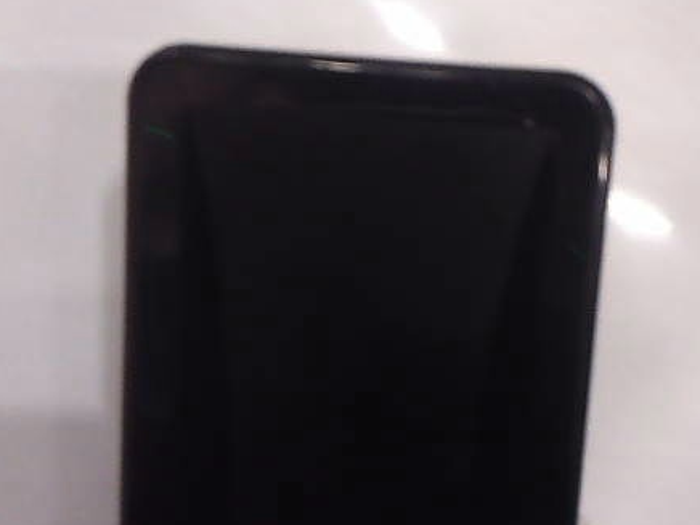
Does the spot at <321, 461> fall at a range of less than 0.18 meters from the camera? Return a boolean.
True
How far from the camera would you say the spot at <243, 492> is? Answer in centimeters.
8.5 centimeters
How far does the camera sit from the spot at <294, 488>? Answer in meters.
0.085 meters
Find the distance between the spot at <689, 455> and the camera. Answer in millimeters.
116 millimeters
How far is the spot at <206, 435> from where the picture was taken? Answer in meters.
0.085 meters
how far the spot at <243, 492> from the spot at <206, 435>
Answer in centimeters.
0.8 centimeters
